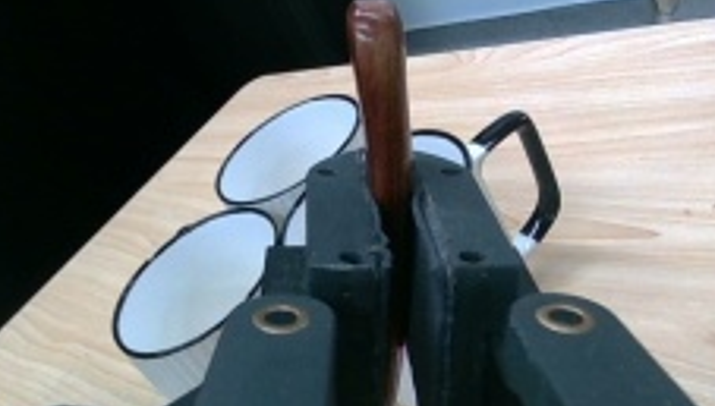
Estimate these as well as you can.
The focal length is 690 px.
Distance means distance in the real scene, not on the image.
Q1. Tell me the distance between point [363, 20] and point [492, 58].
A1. That's roughly 46.0 cm.

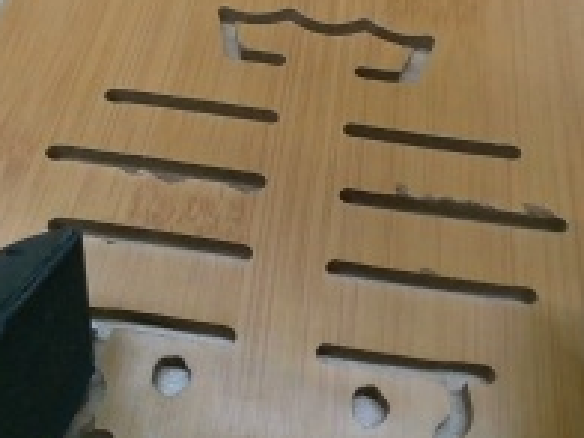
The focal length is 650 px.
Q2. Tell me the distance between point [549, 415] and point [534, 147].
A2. That's roughly 5.7 cm.

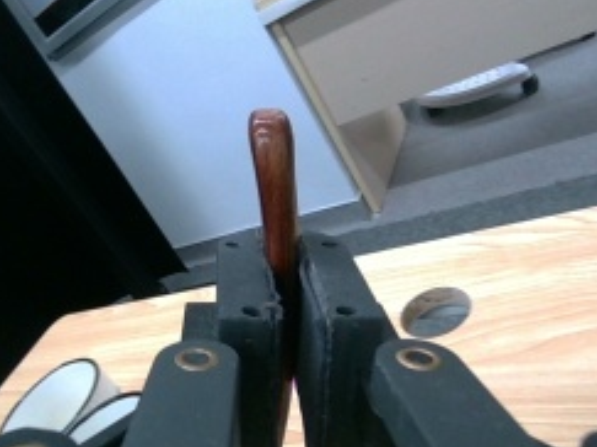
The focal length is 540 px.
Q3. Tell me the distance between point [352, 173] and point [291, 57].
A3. That's roughly 39.7 cm.

